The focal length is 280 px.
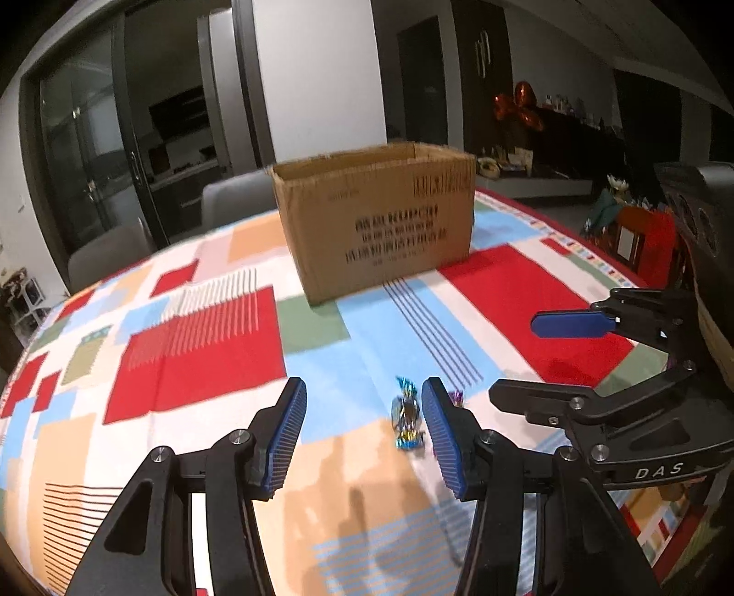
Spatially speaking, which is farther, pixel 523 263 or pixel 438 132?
pixel 438 132

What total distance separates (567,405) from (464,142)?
8.950 feet

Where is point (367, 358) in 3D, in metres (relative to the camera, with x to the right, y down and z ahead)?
(0.003, 0.044, 0.262)

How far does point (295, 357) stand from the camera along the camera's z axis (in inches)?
10.67

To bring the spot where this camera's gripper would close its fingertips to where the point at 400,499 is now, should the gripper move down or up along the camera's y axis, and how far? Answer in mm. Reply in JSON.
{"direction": "down", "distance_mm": 92}

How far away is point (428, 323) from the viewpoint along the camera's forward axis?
0.953 ft

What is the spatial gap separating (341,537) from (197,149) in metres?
3.86

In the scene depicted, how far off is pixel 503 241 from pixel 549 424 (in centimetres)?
39.8

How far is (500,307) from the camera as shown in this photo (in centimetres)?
29.6

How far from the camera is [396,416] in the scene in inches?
7.91

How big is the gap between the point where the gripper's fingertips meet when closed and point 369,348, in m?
0.14

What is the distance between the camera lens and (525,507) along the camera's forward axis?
0.447ft

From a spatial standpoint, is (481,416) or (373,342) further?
(373,342)

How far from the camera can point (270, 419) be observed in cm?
8.8

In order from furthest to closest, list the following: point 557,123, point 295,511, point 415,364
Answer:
1. point 557,123
2. point 415,364
3. point 295,511

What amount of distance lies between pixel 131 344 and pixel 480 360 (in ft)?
1.50

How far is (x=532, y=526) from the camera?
0.12m

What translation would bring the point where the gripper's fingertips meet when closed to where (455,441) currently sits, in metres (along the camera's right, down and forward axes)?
(0.029, 0.005, -0.053)

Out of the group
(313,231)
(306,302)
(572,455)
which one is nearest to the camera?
(572,455)

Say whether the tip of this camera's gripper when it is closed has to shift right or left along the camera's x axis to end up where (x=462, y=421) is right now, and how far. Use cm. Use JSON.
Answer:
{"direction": "right", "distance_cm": 3.4}

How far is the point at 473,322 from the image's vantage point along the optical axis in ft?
0.93

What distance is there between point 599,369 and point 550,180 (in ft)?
9.65

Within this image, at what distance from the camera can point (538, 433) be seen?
17.8 cm

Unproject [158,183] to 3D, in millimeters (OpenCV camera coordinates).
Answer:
(-2371, -1487, 2359)

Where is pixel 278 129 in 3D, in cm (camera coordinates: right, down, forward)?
(-40.7, -87.2, 110.4)

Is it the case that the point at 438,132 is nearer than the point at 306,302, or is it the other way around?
the point at 306,302

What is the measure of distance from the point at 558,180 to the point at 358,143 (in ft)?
7.65
